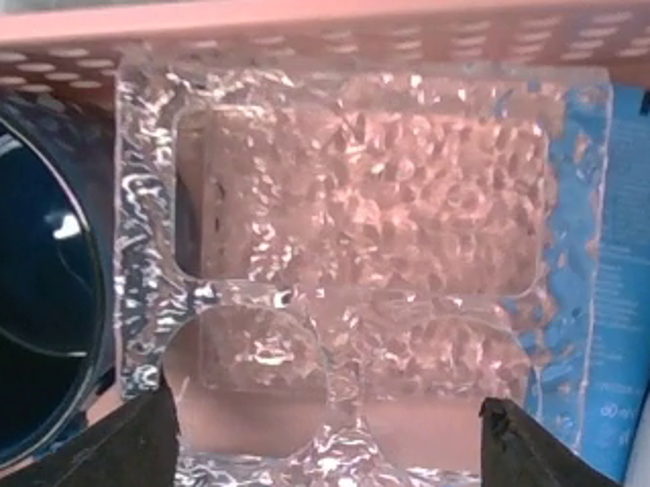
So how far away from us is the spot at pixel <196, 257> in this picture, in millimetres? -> 195 mm
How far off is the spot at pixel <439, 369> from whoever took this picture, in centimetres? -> 18.7 cm
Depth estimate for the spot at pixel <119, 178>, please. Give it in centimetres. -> 18.8 cm
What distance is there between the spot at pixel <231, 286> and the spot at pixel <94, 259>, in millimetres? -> 29 mm
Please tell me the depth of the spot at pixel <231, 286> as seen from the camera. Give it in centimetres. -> 19.1 cm
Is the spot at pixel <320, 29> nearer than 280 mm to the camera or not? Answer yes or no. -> yes
